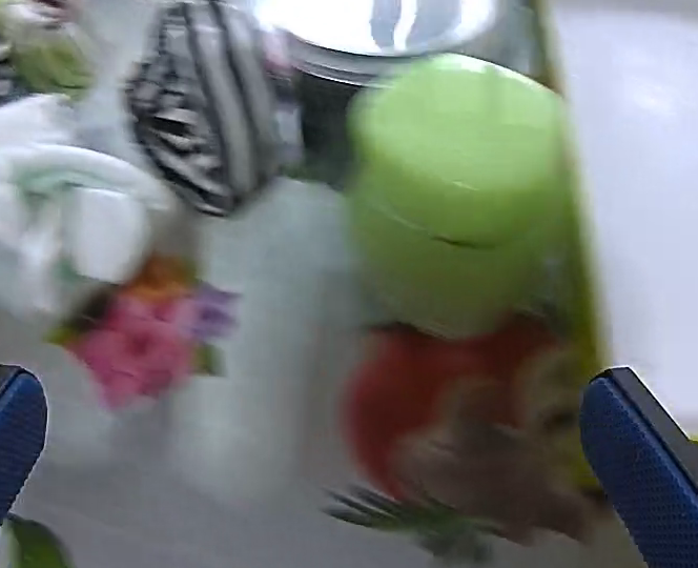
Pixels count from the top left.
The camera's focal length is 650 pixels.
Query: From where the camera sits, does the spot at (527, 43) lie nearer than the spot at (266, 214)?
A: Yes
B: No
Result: B
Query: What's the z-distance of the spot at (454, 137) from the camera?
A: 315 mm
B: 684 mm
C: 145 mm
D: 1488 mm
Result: C
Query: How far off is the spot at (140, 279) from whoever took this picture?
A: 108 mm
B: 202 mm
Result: B
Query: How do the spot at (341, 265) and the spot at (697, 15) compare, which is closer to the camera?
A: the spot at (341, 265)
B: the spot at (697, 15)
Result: A
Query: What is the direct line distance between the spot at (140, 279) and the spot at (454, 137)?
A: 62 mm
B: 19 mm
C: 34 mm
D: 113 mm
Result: D
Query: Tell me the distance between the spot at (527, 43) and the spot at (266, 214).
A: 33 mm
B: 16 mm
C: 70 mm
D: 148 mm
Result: D
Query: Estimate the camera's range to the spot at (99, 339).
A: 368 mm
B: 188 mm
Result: B
